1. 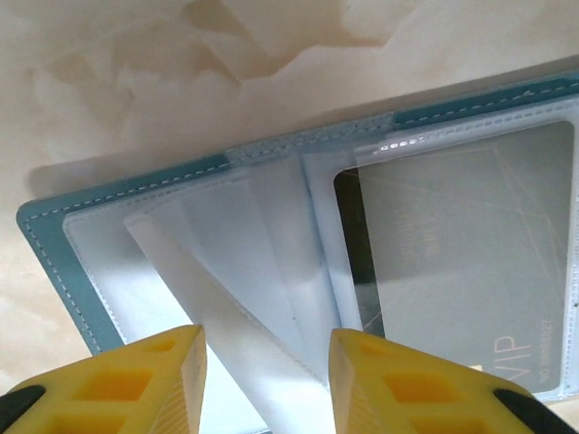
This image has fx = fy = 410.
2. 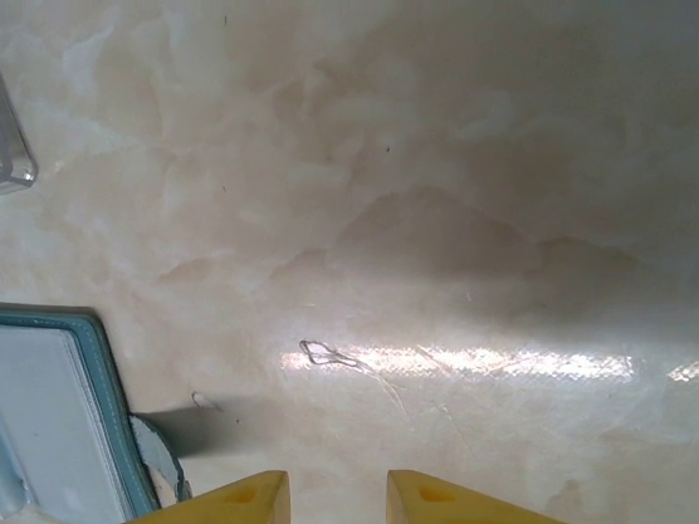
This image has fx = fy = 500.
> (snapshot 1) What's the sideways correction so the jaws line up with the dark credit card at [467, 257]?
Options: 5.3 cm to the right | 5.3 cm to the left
5.3 cm to the right
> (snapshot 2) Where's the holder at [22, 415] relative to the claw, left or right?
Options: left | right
left
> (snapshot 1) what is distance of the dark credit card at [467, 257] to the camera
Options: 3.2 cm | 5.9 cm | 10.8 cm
10.8 cm
